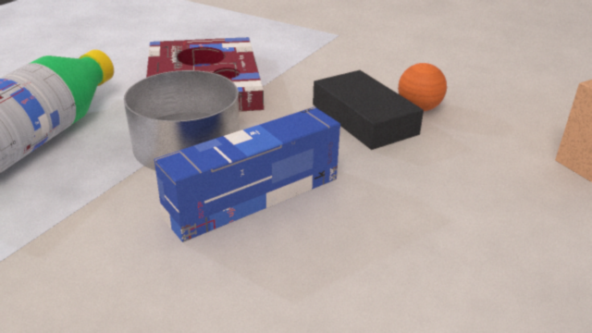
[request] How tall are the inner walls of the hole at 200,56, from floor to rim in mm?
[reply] 19
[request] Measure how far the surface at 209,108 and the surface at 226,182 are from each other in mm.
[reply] 144
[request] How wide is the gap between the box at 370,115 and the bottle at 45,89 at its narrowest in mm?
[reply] 179
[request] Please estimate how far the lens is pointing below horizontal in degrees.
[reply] 34
